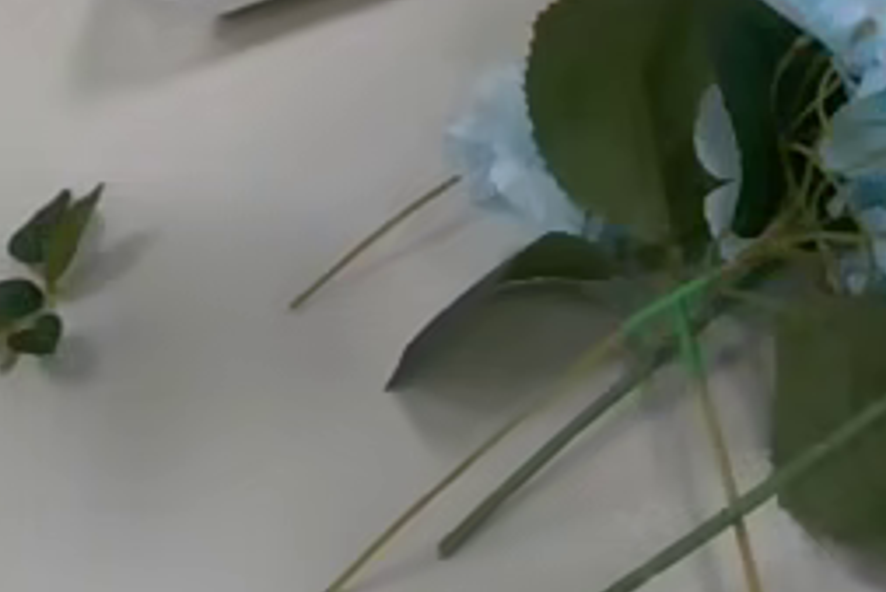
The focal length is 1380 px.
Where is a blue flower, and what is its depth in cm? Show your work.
Location: (495, 148)
Edges: (472, 90), (537, 233)
Apparent size = √((537 − 472)² + (233 − 90)²) = 157 px
Physical size ≈ 6.1 cm
Distance = focal length × physical size ÷ apparent size = 1380 × 6.1 ÷ 157 = 53.6 cm
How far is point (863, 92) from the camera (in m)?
0.423
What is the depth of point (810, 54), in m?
0.442
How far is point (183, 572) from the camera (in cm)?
53.4
